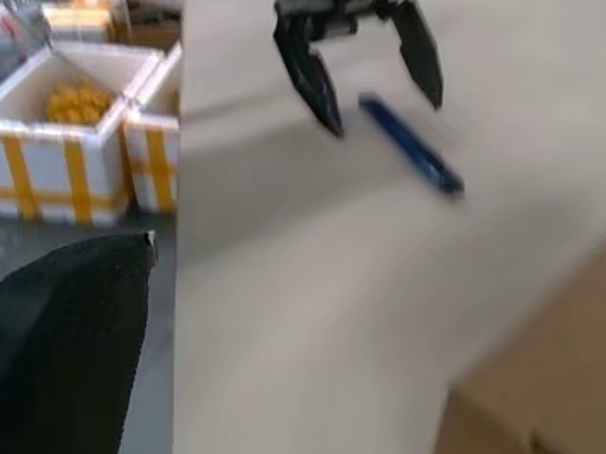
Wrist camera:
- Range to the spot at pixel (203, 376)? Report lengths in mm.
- Looks like 283mm.
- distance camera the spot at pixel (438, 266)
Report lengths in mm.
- The camera is 344mm from the spot at pixel (438, 266).
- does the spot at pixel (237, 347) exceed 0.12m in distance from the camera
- yep
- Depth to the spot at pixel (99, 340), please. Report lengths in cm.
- Looks like 8.1cm.
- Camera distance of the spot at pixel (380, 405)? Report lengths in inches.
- 10.7in, roughly.
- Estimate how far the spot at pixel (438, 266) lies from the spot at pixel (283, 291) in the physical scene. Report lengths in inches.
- roughly 3.2in
